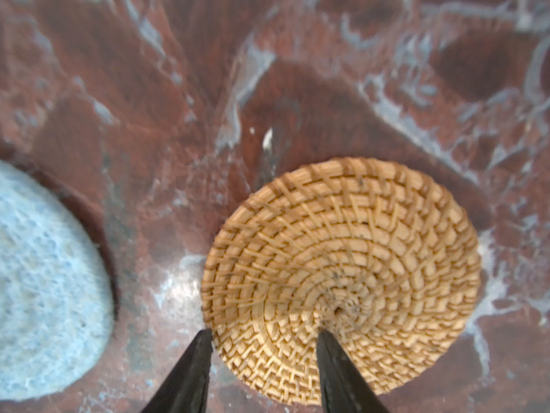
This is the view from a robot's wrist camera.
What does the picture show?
A round tan woven mat and part of a pale blue rounded object lie on a reddish-brown marbled surface, with two dark gripper fingers at the bottom edge.
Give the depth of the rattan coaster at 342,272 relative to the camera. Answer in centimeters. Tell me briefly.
I'd estimate 8.8 centimetres.
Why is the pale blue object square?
It isn't square; the part in view has a rounded edge.
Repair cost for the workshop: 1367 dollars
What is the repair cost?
1367 dollars
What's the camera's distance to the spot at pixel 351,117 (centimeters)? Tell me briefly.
Maybe 7.4 centimetres.
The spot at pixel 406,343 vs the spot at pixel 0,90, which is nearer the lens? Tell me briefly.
The spot at pixel 0,90 is the nearer one.
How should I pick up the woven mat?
Grip it gently by its rim so the woven strands don't bend or fray.
